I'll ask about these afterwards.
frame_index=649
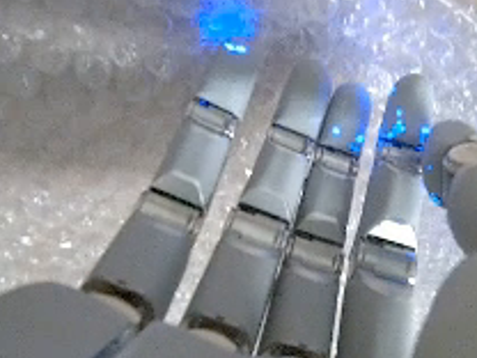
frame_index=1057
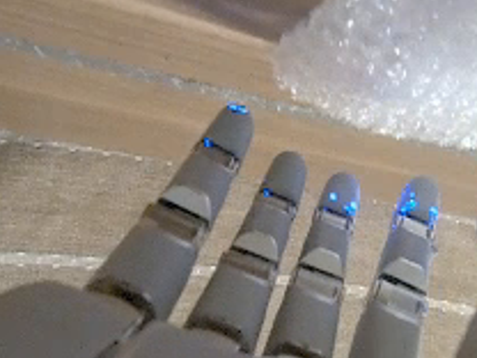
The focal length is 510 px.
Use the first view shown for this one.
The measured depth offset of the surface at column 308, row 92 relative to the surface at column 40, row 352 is 3 inches.
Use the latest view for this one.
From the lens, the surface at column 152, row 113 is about 14 inches away.
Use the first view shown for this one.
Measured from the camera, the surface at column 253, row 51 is 6 inches away.
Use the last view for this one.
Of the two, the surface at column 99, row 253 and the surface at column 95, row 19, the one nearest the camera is the surface at column 95, row 19.
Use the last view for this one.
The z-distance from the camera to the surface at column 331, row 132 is 13 inches.
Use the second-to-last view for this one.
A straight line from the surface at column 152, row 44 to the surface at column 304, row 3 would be 2 inches long.
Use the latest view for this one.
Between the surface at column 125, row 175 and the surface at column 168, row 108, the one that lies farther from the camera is the surface at column 125, row 175.
